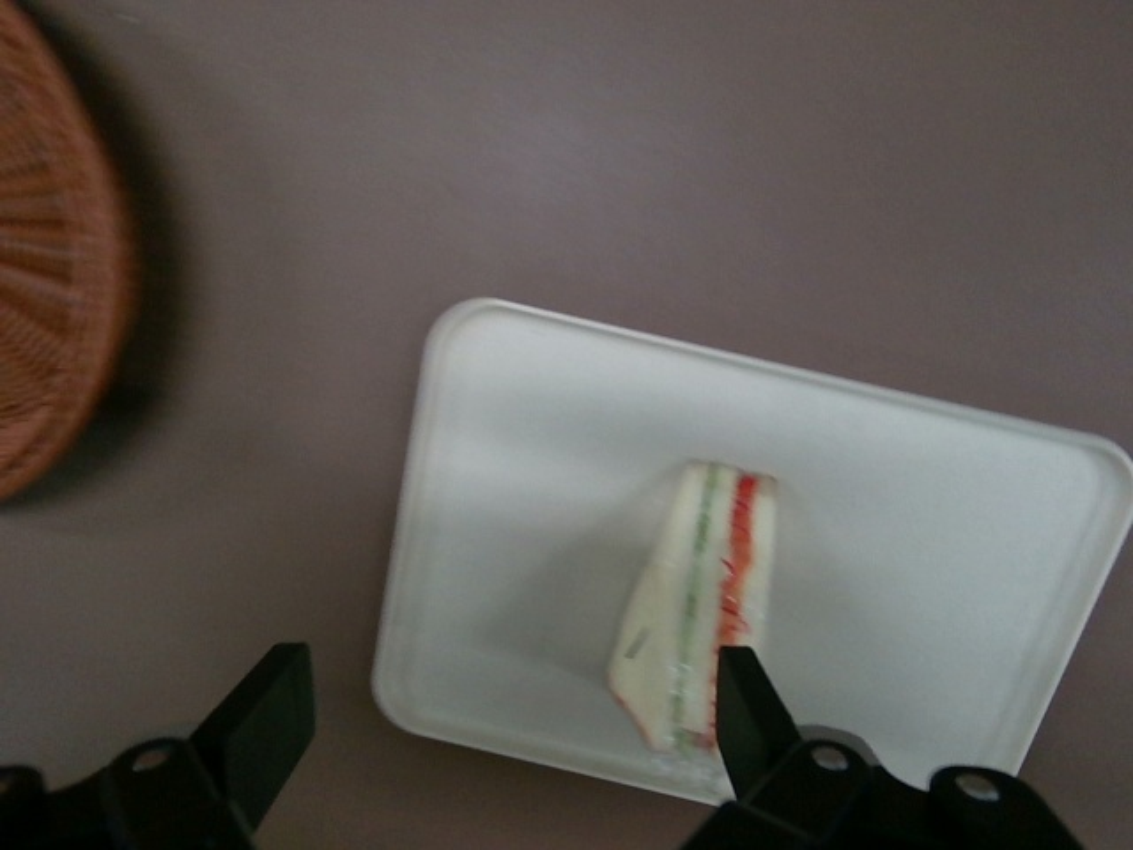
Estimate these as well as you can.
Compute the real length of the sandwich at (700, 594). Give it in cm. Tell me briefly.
Judging from the image, the sandwich at (700, 594) is about 15 cm long.
